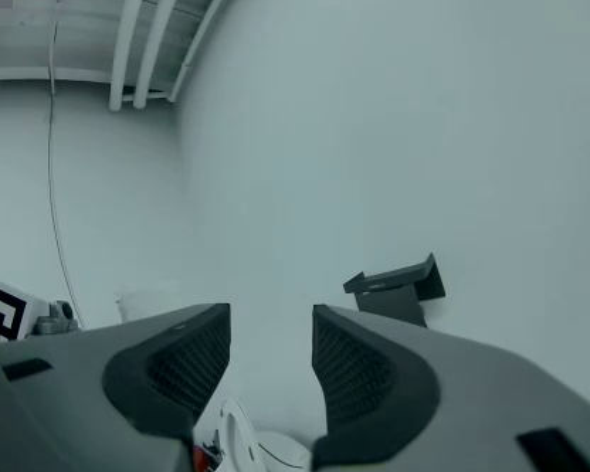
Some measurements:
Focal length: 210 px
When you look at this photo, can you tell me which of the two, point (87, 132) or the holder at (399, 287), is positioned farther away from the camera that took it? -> Farther: point (87, 132)
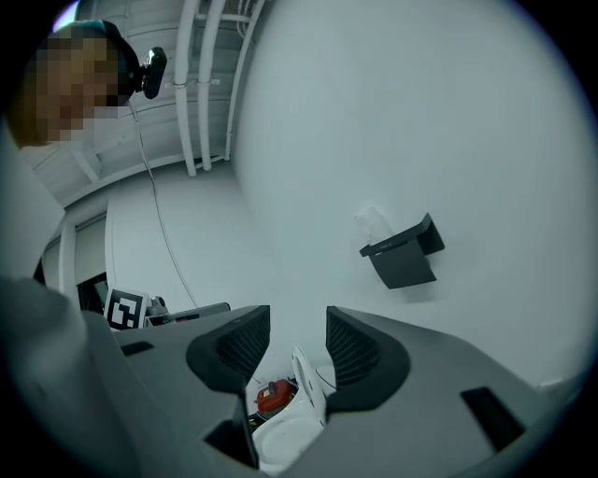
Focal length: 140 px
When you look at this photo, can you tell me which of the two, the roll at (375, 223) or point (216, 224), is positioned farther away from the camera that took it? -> Farther: point (216, 224)
